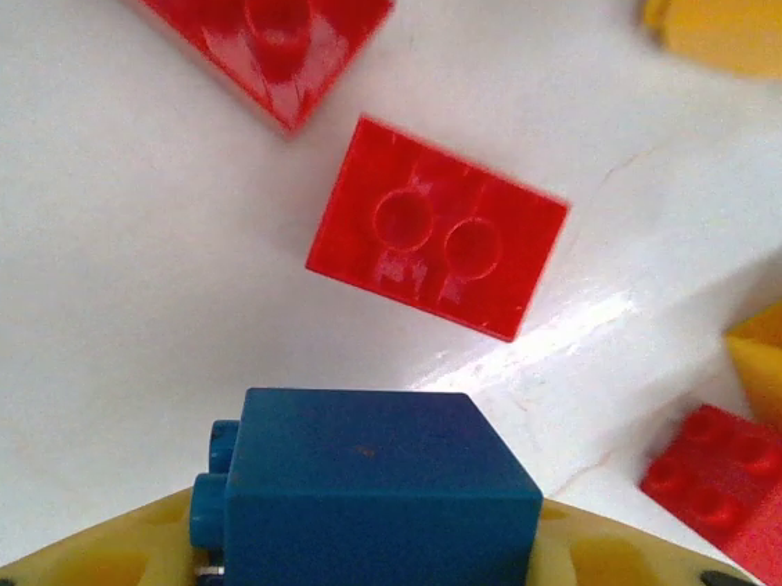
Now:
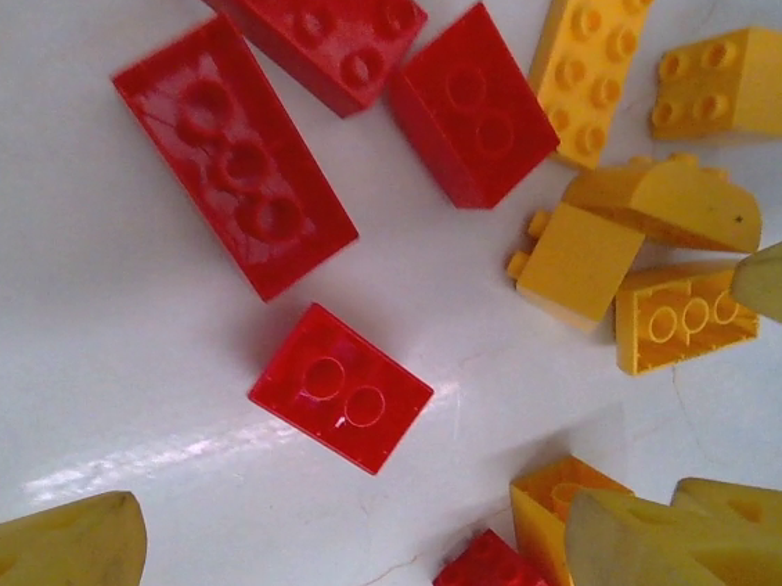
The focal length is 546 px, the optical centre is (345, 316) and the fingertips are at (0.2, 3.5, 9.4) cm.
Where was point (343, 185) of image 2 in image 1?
out of view
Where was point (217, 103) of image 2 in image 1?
out of view
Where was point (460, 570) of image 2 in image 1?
[674, 462]
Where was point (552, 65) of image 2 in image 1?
out of view
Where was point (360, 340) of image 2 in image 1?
[441, 153]
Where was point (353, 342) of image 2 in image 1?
[432, 161]
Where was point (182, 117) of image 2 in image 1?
out of view
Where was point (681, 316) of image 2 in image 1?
out of view
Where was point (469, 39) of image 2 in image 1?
out of view
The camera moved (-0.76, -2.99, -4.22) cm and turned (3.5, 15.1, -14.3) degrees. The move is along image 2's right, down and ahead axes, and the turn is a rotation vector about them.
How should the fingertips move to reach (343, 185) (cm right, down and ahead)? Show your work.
Same point in image 1: out of view, so can't triangulate
Depth ≈ 16.7 cm
Right of the camera = (x − centre x) × depth / focal length = (343 − 345) × 16.7 / 546 = -0.1 cm
Down from the camera = (y − centre y) × depth / focal length = (185 − 316) × 16.7 / 546 = -4.0 cm
Offset = (right, down, depth) − fingertips = (-0.1, -4.0, 16.7) − (0.2, 3.5, 9.4) = (-0.3, -7.5, 7.3) cm
Would closing now pinch that exact spot? no
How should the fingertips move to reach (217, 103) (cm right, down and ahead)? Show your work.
Same point in image 1: out of view, so can't triangulate
Depth ≈ 13.1 cm
Right of the camera = (x − centre x) × depth / focal length = (217 − 345) × 13.1 / 546 = -3.1 cm
Down from the camera = (y − centre y) × depth / focal length = (103 − 316) × 13.1 / 546 = -5.1 cm
Offset = (right, down, depth) − fingertips = (-3.1, -5.1, 13.1) − (0.2, 3.5, 9.4) = (-3.3, -8.6, 3.7) cm
Would closing now pinch that exact spot? no
